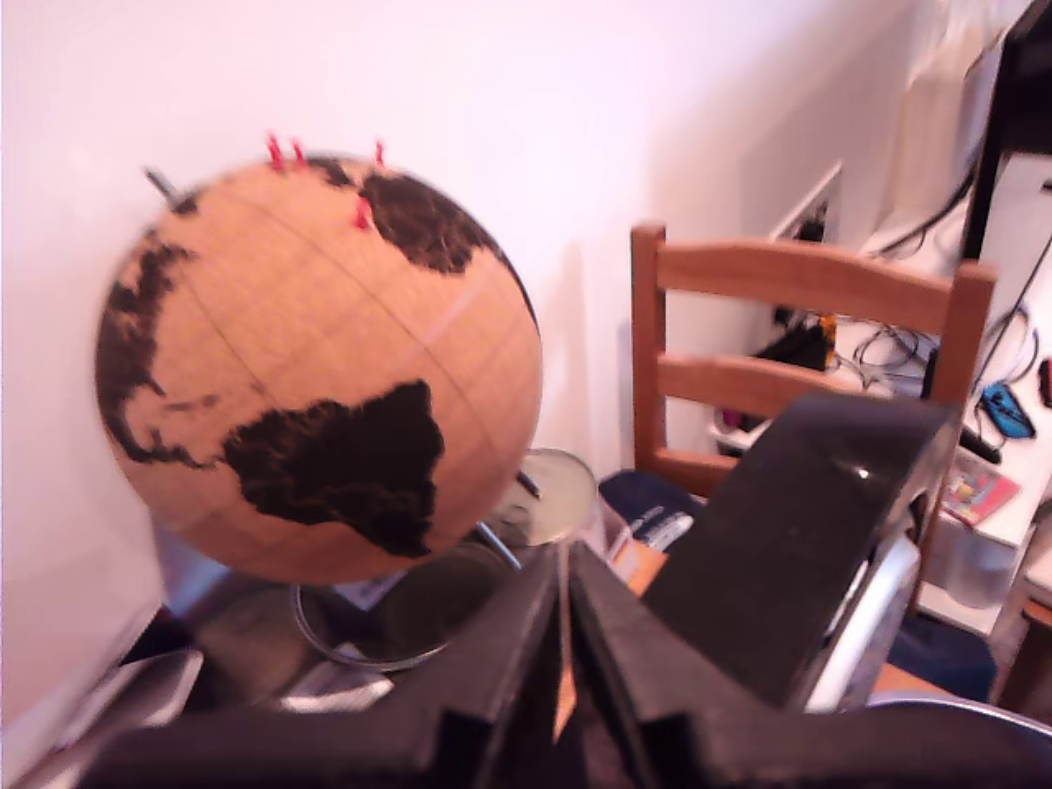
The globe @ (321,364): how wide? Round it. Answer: 21 centimeters.
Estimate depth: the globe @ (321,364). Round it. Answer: 32 centimeters.
